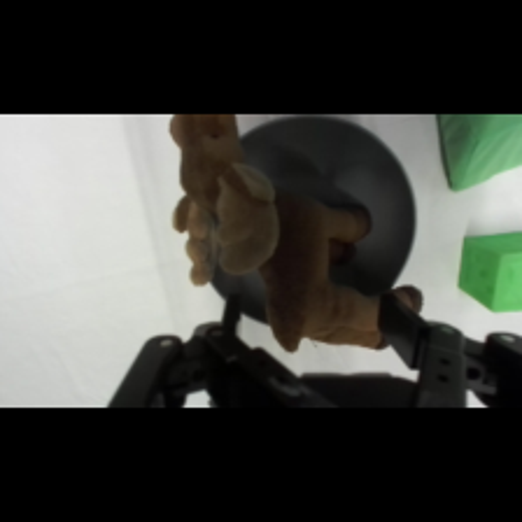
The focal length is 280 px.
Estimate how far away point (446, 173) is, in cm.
25.6
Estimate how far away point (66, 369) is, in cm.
36.5
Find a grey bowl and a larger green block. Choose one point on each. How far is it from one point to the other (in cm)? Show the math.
Grey bowl: pixel (339, 164), depth ≈ 24.1 cm
Larger green block: pixel (492, 264), depth ≈ 24.1 cm
Offset across the image ≈ 15.7 cm
Depth offset = 24.1 - 24.1 = 0.0 cm
Distance = sqrt(offset across the image^2 + depth offset^2) = sqrt(15.7^2 + 0.0^2) = 15.7 cm
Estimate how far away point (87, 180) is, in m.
0.28
